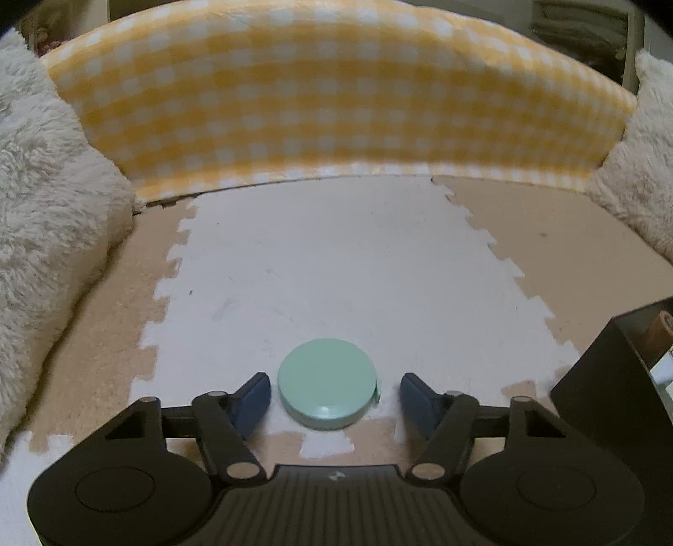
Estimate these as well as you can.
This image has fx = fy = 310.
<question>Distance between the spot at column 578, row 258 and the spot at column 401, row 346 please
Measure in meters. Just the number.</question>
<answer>0.240</answer>
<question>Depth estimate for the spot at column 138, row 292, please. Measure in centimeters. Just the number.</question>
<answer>21.6</answer>
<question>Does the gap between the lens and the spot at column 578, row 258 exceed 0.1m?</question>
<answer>Yes</answer>
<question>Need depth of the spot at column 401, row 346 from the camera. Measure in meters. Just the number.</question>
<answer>0.186</answer>
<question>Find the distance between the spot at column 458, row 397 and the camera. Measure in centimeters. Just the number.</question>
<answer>10.1</answer>
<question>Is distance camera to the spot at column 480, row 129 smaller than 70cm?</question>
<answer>Yes</answer>
